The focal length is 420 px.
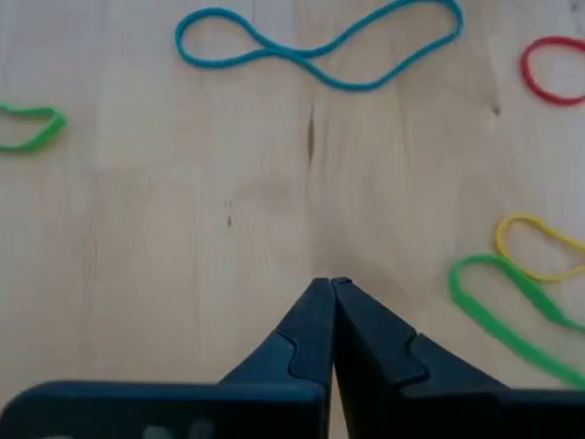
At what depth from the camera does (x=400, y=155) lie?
0.612 feet

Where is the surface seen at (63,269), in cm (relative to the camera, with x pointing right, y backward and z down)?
(-9.4, -16.6, 2.1)

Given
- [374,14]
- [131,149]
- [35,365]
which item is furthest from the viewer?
[374,14]

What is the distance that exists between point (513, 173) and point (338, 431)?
13.2 centimetres

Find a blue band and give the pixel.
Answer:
[323,51]

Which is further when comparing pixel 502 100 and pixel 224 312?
pixel 502 100

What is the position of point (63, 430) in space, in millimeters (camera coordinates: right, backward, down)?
(-20, -35, 19)

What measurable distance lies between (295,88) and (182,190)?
0.232 ft

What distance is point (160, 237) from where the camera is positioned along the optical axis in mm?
172

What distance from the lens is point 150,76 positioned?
195 mm

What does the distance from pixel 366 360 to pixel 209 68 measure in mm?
167

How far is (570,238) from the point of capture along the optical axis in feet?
0.58

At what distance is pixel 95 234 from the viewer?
171 mm

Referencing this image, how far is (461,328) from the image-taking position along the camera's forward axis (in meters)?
0.17

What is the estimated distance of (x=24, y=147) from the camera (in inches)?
7.14

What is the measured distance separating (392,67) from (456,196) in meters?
0.07

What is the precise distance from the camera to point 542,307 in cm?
16.8

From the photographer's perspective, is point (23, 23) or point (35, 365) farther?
point (23, 23)
